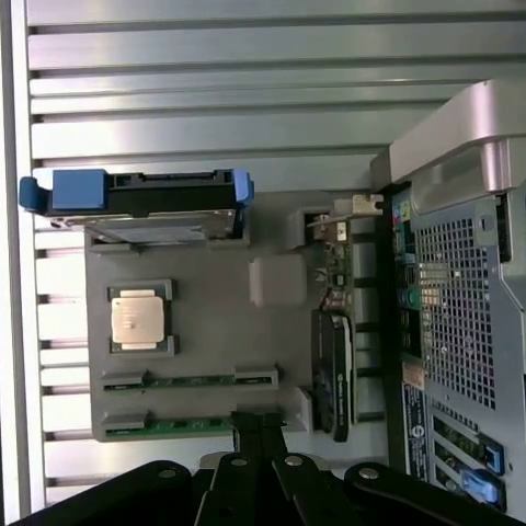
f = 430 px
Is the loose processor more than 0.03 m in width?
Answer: yes
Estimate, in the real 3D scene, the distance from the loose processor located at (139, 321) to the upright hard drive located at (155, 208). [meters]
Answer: 0.155 m or so.
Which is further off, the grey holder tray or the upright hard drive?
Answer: The grey holder tray is more distant.
